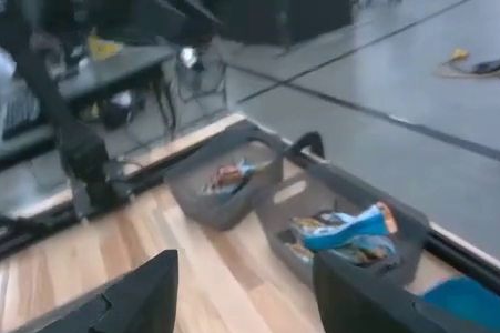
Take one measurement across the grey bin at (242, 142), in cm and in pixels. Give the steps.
True size ≈ 22.7 cm
Edge pixels: (183, 212), (279, 139)
Apparent size = √((279 − 183)² + (212 − 139)²) = 121 px
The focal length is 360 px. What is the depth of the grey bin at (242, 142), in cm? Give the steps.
Distance = focal length × true size ÷ apparent size = 360 × 22.7 ÷ 121 = 67.5 cm
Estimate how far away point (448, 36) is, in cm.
326.4
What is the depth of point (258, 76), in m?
3.80
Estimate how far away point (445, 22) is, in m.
3.54
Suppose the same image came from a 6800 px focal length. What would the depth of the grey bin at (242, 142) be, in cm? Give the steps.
Distance = focal length × true size ÷ apparent size = 6800 × 22.7 ÷ 121 = 1275.7 cm
